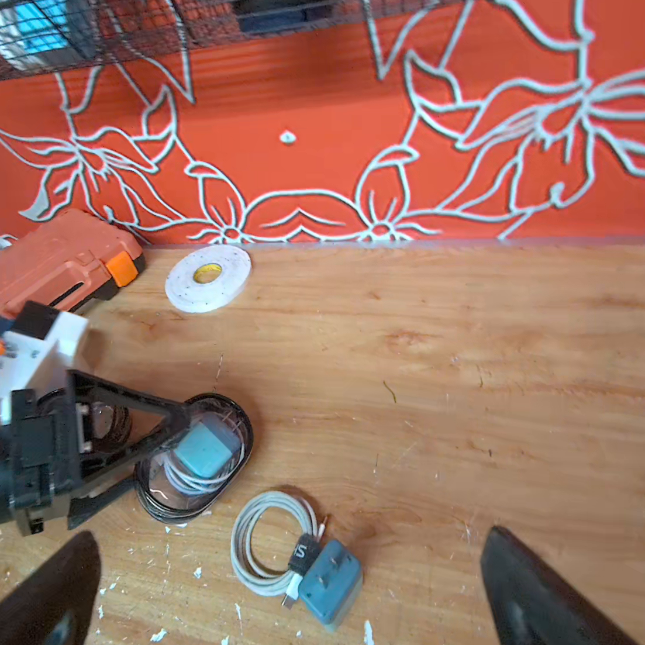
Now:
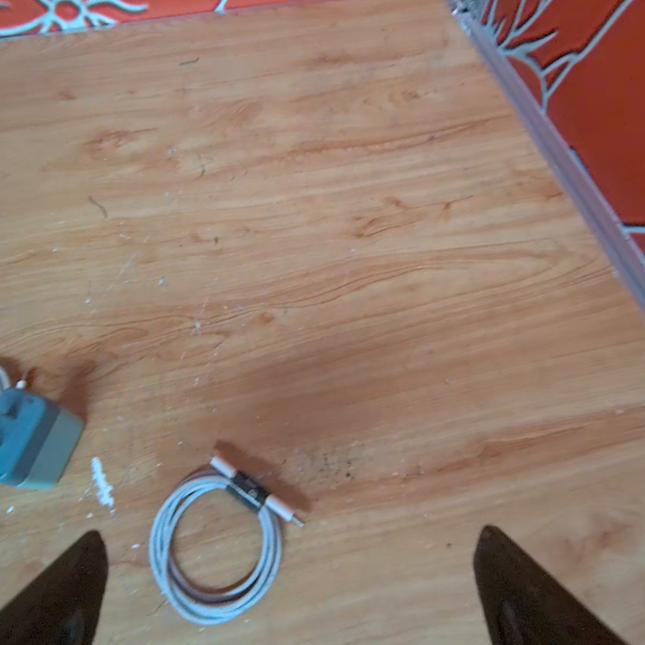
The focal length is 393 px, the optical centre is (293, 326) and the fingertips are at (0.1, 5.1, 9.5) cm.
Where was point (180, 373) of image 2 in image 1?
[448, 573]
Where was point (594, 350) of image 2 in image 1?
out of view
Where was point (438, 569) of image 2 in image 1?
out of view
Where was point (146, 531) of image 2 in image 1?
out of view
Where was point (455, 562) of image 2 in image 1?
out of view
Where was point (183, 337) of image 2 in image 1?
[454, 538]
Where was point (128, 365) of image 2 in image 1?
[402, 544]
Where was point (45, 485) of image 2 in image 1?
[333, 630]
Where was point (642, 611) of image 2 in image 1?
out of view
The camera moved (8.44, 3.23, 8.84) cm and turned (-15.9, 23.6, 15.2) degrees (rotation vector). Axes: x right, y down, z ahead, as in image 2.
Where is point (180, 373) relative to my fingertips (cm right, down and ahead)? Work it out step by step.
Match in image 1: (448, 573)
Lens distortion: small
Without the rotation = (448, 573) rotated by (15.9, -23.6, -15.2) degrees = (308, 407)
Parallax in x = 308 - 180 = 128 px
Pixels from centre = 308 - 293 = 15 px
Depth = (focal length * move right - pixels from centre * move ahead) / parallax = (393 * 8.44 - 15 * 8.84) / 128 = (3316.92 - 132.6) / 128 = 3184.32 / 128 = 24.9 cm
Right of the camera ≈ -7.2 cm
Down from the camera ≈ 2.8 cm
From the fingertips = (right, down, depth) - fingertips = (-7.2, 2.8, 24.9) - (0.1, 5.1, 9.5) = (-7.3, -2.3, 15.4) cm
Would closing now pinch that exact spot? no
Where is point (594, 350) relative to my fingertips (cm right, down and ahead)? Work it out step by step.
Match in image 1: out of view, so can't triangulate
Estimated depth ≈ 26.7 cm
Right of the camera = (x - centre x) * depth / focal length = (594 - 293) * 26.7 / 393 = 20.4 cm
Down from the camera = (y - centre y) * depth / focal length = (350 - 326) * 26.7 / 393 = 1.6 cm
From the fingertips = (right, down, depth) - fingertips = (20.4, 1.6, 26.7) - (0.1, 5.1, 9.5) = (20.3, -3.5, 17.2) cm
Would closing now pinch that exact spot? no
